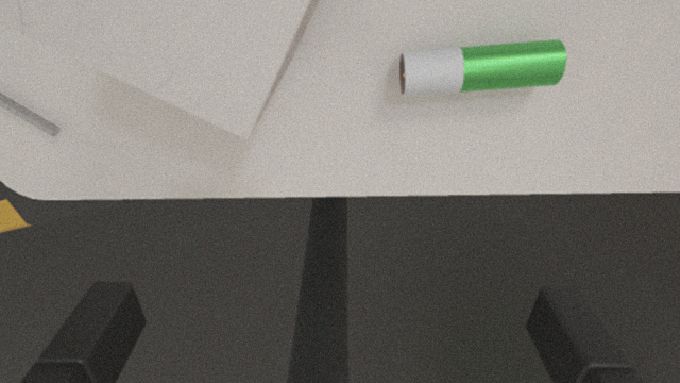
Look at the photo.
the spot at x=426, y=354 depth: 143 cm
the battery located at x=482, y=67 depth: 12 cm
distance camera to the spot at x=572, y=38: 13 cm
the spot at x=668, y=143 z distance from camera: 15 cm
